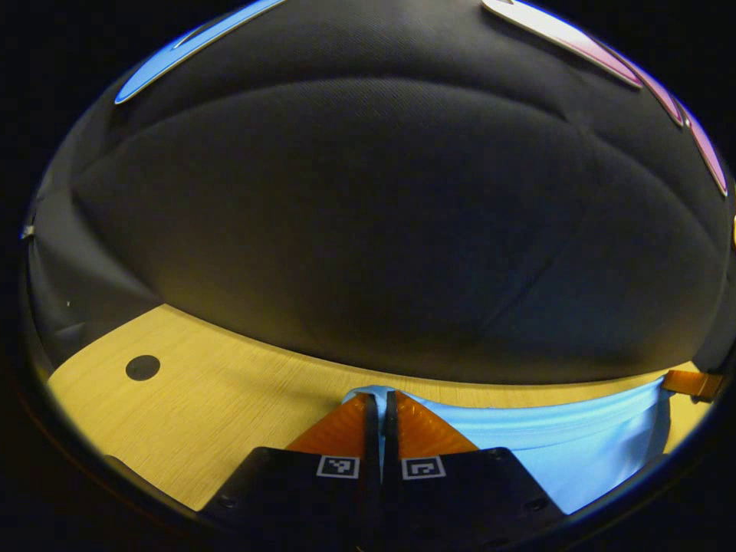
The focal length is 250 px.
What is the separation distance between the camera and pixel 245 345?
0.953ft

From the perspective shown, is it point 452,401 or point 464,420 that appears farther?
point 452,401

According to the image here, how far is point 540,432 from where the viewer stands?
159 millimetres

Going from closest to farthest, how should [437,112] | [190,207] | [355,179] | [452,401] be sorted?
[437,112], [355,179], [190,207], [452,401]

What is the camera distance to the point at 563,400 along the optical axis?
208 millimetres

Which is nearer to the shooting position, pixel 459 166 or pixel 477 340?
pixel 459 166

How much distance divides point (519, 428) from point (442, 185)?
0.27 meters

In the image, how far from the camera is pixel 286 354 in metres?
0.29

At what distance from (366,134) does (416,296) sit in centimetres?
13.3

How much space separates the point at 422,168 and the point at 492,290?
0.357ft

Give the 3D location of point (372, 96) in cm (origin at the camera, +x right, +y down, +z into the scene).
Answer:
(0.0, -11.6, 10.4)

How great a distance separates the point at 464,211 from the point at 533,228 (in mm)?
49

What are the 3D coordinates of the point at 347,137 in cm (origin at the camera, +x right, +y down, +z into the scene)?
(-1.3, -9.3, 12.4)

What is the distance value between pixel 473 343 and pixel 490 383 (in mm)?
103

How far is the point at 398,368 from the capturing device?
0.25 metres

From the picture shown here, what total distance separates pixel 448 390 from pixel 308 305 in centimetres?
19.4

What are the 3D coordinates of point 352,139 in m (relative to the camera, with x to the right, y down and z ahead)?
(-0.011, -0.091, 0.125)

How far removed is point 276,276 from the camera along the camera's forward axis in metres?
0.20

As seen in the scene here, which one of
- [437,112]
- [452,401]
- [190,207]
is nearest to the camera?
[437,112]

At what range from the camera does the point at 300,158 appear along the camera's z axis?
0.14 metres

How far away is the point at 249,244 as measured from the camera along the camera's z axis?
18.8 cm

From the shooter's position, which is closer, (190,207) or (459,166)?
(459,166)

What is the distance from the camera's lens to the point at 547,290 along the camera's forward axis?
0.15 metres
